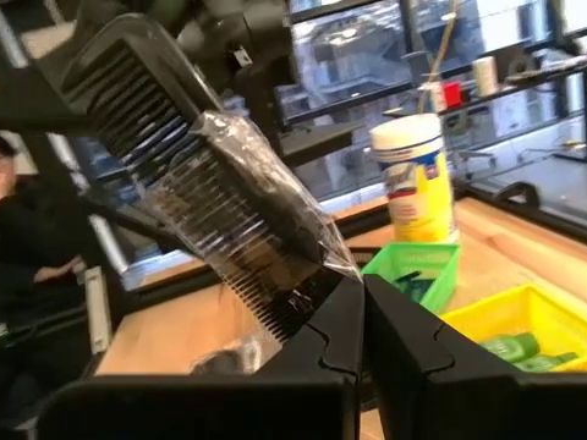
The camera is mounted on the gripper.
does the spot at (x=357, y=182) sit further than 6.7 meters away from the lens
No
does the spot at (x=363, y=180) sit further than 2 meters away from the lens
Yes
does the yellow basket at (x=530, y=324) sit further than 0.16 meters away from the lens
Yes
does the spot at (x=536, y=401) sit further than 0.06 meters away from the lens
No
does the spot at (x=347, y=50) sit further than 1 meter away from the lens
Yes
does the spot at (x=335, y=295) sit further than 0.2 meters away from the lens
No
